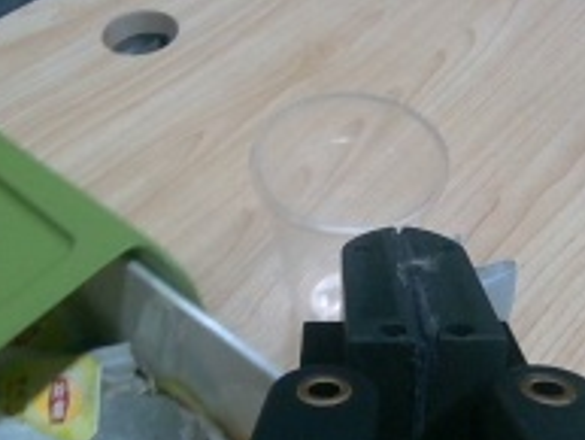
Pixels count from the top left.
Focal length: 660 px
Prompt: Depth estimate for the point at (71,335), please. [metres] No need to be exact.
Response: approximately 0.23 m

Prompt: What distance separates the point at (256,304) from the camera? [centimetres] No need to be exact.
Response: approximately 31 cm

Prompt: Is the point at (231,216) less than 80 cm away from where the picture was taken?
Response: yes

